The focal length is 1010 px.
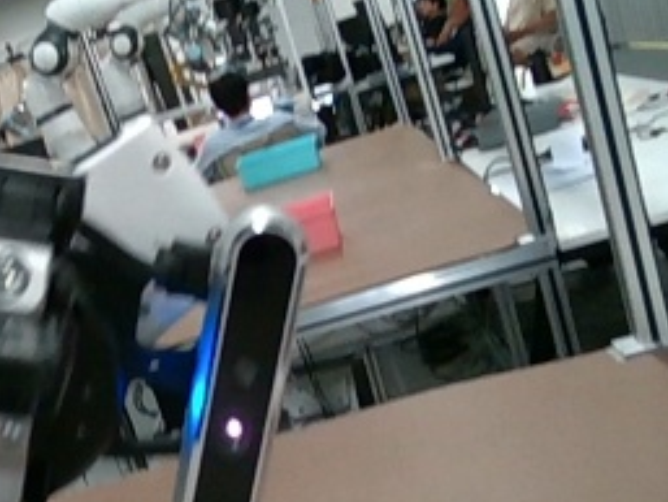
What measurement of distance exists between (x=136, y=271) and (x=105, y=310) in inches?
0.75

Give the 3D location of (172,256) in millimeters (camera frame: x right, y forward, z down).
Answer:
(-58, 355, 2)

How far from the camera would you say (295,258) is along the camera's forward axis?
1.110ft

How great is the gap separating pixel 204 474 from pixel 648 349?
1.166 metres

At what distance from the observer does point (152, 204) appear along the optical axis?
1.212 ft

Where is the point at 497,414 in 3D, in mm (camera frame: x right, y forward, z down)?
(201, 1323, 209)

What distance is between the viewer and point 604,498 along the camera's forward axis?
3.489ft

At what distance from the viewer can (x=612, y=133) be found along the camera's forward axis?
1.371m

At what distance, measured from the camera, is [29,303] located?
300 millimetres

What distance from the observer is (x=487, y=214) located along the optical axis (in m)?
2.421

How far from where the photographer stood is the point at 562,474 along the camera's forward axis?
3.711 feet

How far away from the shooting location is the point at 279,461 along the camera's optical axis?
1.355 m

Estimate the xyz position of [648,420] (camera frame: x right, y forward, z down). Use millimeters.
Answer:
(347, 1207, 193)

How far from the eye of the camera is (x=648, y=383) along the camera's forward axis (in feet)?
4.290
